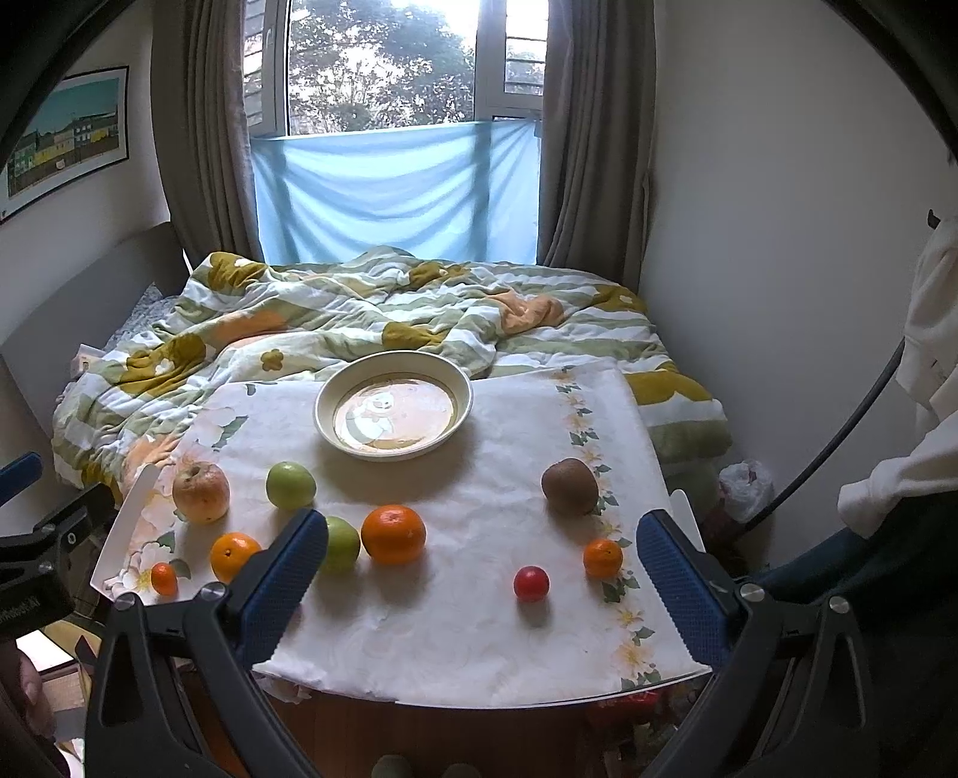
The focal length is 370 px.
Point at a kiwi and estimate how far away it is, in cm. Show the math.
Pixel: (570, 487)
Edge pixels: (548, 500), (594, 477)
Apparent size = √((594 - 548)² + (500 - 477)²) = 51 px
Real size ≈ 5.2 cm
Distance = focal length · real size / apparent size = 370 · 5.2 / 51 = 37.7 cm
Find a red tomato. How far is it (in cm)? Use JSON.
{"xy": [530, 584], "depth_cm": 28.4}
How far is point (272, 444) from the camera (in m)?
0.420
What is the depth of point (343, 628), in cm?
26.2
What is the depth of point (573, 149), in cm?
111.3
